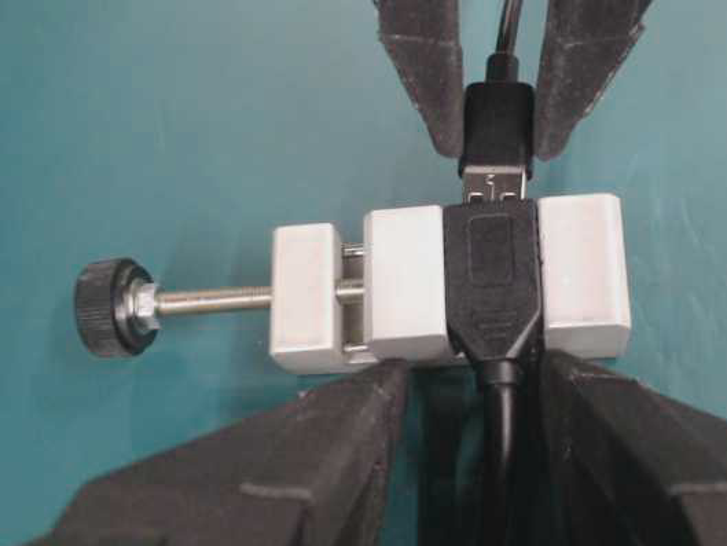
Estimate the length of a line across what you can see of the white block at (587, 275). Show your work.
Real span ≈ 1.3 cm
Opposite edges: (543, 278), (625, 274)
Span in the image = √((625 − 543)² + (278 − 274)²) = 82 px
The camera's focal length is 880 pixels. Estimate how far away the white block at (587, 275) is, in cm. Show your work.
Distance from the camera = focal length × real span ÷ span in the image = 880 × 1.3 ÷ 82 = 14.0 cm
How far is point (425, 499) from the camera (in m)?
0.152
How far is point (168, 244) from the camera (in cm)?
18.0
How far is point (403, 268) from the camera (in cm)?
14.1
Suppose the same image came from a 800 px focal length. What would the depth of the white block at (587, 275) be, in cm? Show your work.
Distance from the camera = focal length × real span ÷ span in the image = 800 × 1.3 ÷ 82 = 12.7 cm
